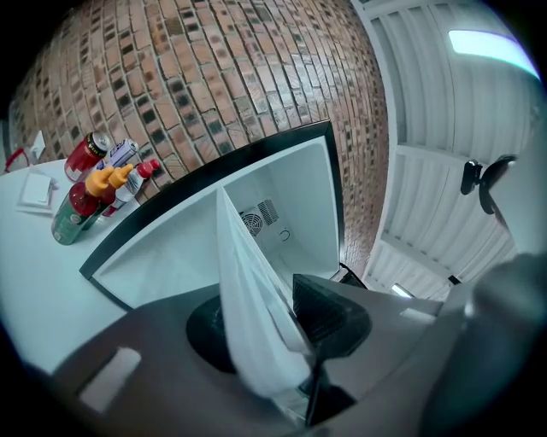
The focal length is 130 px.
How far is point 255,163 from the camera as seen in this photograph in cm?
14.2

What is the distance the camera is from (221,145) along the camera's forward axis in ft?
1.287

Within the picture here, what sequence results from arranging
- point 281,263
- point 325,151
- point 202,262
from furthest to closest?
point 281,263 → point 202,262 → point 325,151

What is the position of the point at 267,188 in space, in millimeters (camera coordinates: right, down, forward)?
(-23, -83, 383)

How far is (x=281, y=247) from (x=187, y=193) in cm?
42.2

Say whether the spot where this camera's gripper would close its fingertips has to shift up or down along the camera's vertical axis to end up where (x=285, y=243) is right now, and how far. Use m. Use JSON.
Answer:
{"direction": "down", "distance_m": 0.058}

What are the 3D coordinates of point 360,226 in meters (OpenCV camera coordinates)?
(0.848, 0.111, 1.144)

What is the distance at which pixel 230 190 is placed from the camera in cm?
33.5

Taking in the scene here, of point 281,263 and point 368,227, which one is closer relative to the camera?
point 281,263

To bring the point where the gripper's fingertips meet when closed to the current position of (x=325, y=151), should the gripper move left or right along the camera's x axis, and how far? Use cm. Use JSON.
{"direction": "right", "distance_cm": 7.0}

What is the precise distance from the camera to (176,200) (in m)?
0.118

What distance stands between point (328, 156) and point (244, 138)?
1.150 ft

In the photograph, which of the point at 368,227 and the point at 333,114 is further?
the point at 368,227

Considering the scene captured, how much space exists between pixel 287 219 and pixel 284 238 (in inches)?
3.13

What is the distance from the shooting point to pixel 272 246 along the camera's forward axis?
481 millimetres

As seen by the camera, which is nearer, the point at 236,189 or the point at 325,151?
the point at 325,151

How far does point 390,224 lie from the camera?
1701 mm

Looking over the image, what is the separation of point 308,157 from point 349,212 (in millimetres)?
903

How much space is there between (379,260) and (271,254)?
304.0cm

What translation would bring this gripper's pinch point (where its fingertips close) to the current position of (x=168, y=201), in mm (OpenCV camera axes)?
(-121, -68, 5)

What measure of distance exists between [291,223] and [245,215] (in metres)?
0.172

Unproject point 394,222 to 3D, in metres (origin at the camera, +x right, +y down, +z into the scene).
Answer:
(1.898, 0.110, 1.616)

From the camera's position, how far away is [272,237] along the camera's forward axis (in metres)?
0.465

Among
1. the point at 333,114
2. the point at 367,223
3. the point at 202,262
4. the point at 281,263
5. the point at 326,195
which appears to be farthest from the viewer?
the point at 367,223

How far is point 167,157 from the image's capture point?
0.324 m

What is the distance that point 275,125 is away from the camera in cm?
44.0

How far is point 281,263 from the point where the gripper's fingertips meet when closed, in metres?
0.366
